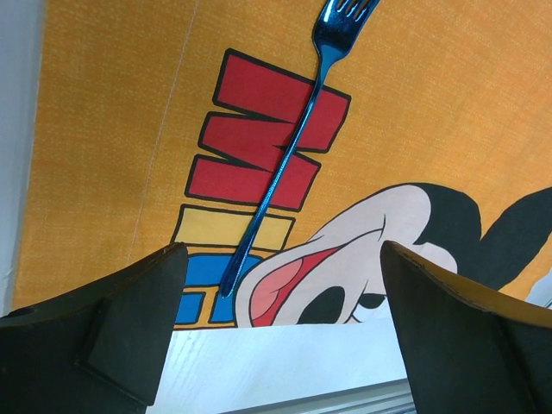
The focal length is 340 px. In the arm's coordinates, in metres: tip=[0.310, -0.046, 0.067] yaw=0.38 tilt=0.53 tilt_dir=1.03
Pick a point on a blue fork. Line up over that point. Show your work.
Blue fork: pixel (341, 19)
Going straight down, the gripper lands at: (244, 197)
Offset right in the image ≈ 0.052 m
Offset up in the image ≈ 0.087 m
Image right, in the arm's axes = (cos(yaw), sin(yaw)) = (cos(0.38), sin(0.38)) = (0.929, 0.371)
Image up, in the arm's axes = (-sin(yaw), cos(yaw)) = (-0.371, 0.929)
Move = offset right × image right + offset up × image up = 0.052 × (0.929, 0.371) + 0.087 × (-0.371, 0.929) = (0.016, 0.100) m
Goal = tip + move = (0.310, -0.046) + (0.016, 0.100) = (0.326, 0.054) m
Distance to move = √(0.016² + 0.100²) = 0.101 m
Lined up already (within 0.02 m)? 0.101 ≥ 0.02, so no
